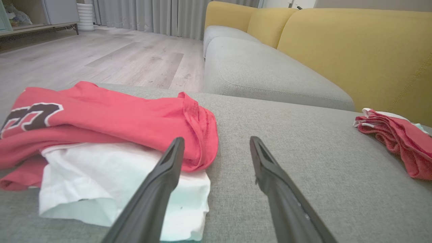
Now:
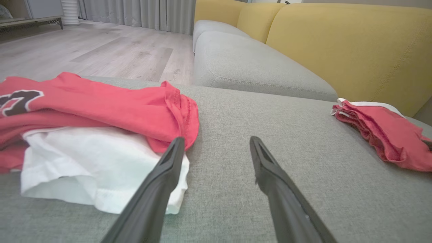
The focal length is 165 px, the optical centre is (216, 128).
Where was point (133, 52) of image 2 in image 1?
[145, 57]
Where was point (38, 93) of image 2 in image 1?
[58, 107]
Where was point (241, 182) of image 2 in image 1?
[264, 203]
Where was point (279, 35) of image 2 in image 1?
[291, 40]
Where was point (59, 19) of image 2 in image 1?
[75, 24]
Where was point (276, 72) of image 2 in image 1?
[290, 78]
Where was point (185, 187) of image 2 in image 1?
[207, 209]
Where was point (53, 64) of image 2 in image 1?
[69, 69]
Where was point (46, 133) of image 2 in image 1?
[65, 149]
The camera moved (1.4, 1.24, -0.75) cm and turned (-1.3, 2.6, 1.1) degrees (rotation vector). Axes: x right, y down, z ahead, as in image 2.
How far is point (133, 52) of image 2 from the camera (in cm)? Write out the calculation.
Match in image 1: (145, 57)
Lens distortion: small
Without the rotation = (145, 57) rotated by (1.3, -2.6, -1.1) degrees = (134, 52)
Disparity in x = 134 - 133 = 1 px, too small to triangulate
Estimated depth ≈ 170.6 cm
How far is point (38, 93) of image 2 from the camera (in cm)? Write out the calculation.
Match in image 1: (58, 107)
Lens distortion: too large to triangulate
Estimated depth ≈ 14.0 cm
